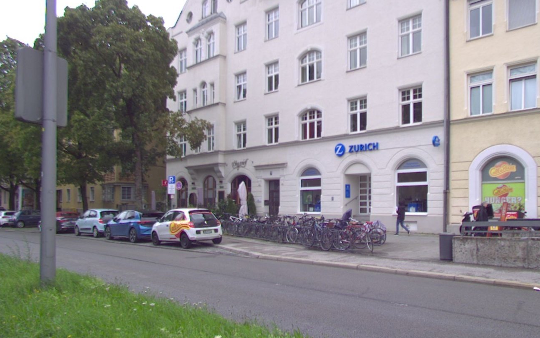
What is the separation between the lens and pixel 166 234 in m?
17.9

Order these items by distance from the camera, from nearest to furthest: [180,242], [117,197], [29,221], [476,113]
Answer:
[180,242]
[476,113]
[29,221]
[117,197]

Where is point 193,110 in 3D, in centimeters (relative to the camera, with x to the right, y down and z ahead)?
(-606, -447, 3463)

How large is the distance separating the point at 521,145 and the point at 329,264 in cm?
1102

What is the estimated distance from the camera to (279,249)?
15.1m

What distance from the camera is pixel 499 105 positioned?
17.5 m

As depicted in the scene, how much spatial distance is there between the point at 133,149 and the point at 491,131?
20.2 m

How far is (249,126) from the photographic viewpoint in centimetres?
3001

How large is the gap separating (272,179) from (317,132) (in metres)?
4.52

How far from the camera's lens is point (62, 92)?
670 cm

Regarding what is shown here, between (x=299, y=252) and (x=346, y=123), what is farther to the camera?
(x=346, y=123)

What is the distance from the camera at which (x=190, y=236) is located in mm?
16632

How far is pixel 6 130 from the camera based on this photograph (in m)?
36.8

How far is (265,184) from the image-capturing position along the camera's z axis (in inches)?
1128

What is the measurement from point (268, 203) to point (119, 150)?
983 cm

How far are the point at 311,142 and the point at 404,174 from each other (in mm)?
5863

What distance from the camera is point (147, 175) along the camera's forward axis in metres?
47.8

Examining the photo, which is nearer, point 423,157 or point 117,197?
point 423,157

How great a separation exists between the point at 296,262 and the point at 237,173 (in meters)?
18.9

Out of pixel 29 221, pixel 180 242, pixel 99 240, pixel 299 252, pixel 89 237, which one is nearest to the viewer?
pixel 299 252

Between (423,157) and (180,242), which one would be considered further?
(423,157)

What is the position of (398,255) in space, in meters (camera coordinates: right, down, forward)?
(4.05, 2.63, 12.75)

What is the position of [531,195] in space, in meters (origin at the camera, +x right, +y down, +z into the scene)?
(10.84, 1.04, 16.28)
